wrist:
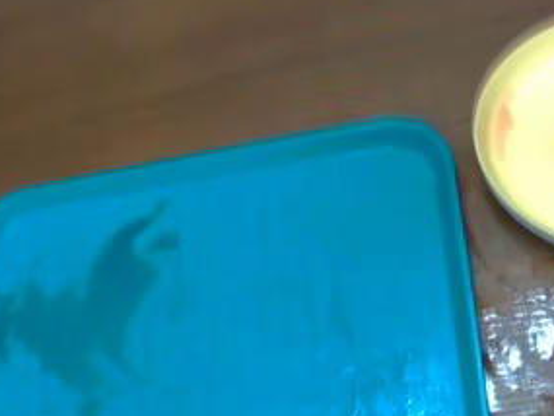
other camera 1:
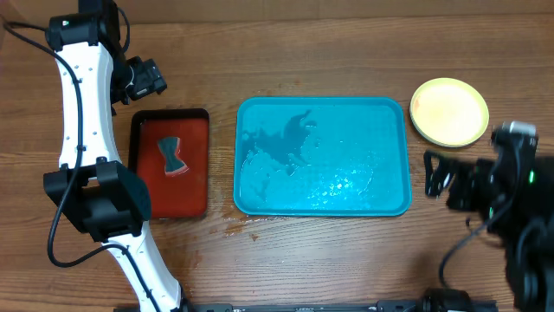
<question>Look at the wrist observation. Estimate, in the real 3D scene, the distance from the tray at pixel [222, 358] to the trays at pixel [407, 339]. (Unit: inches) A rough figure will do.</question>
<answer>5 inches.</answer>
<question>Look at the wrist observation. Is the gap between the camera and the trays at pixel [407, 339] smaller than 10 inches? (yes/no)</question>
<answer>No.</answer>
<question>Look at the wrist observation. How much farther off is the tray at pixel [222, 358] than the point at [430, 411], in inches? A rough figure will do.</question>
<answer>2 inches.</answer>
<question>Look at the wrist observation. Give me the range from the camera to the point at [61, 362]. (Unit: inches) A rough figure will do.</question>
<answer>19 inches.</answer>
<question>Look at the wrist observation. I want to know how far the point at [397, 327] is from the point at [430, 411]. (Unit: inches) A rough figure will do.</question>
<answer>2 inches.</answer>
